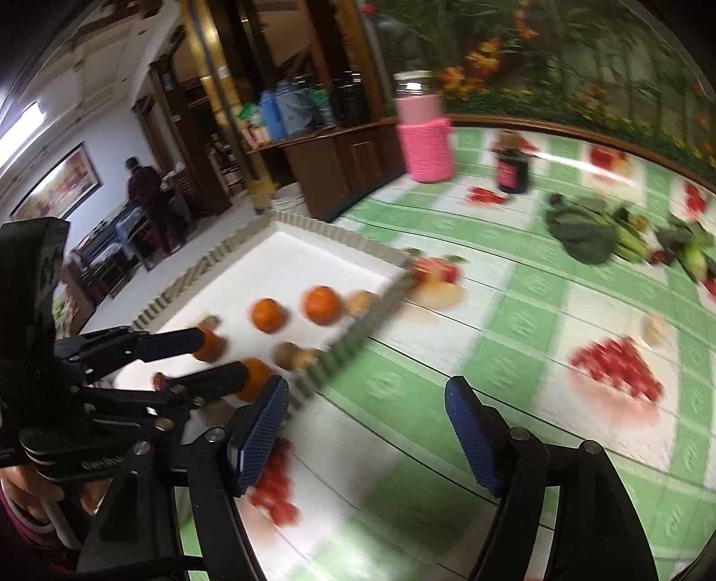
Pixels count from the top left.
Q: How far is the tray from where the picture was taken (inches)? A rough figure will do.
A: 13 in
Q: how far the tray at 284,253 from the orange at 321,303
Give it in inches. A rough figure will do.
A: 5 in
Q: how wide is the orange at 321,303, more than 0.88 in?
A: yes
